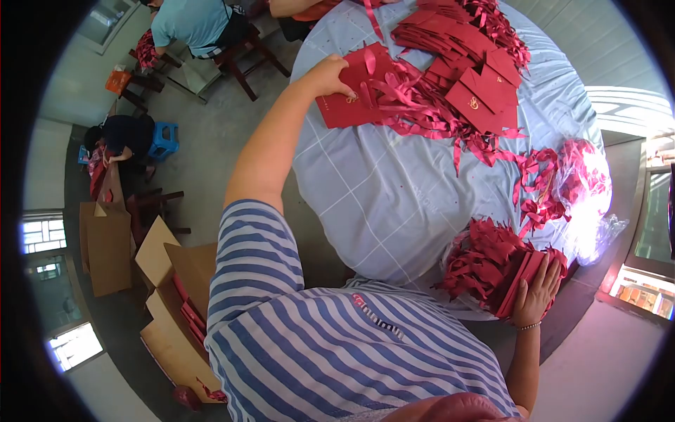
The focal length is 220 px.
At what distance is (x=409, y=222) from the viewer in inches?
20.51

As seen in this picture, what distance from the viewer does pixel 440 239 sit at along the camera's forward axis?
1.679 feet

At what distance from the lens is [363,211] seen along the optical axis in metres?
0.521

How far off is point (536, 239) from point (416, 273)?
17.11 inches

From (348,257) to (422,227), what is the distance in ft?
0.656

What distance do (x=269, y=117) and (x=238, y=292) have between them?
0.263 m

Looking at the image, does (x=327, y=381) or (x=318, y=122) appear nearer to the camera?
(x=327, y=381)

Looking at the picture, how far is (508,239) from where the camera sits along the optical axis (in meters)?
0.365

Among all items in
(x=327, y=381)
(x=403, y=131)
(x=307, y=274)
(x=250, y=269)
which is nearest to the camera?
(x=327, y=381)

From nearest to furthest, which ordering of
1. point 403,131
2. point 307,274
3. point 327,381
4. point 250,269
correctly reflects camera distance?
point 327,381 < point 250,269 < point 403,131 < point 307,274

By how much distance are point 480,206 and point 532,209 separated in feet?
0.715

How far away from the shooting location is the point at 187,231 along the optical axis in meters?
1.547

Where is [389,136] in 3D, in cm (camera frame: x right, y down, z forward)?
(8.3, -18.5, 51.3)

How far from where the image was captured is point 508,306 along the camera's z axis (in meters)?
0.324

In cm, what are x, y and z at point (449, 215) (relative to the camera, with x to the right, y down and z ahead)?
(23.8, 0.9, 51.8)

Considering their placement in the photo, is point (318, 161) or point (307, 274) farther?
point (307, 274)

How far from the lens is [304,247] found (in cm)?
166.6

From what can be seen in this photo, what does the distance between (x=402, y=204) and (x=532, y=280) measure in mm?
357

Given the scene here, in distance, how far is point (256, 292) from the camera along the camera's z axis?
0.526ft

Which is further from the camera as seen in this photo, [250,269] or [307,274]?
[307,274]

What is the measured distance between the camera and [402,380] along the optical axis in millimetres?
145

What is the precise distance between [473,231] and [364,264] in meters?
0.284

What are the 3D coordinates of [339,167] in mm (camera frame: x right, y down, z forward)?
(-42, -108, 527)
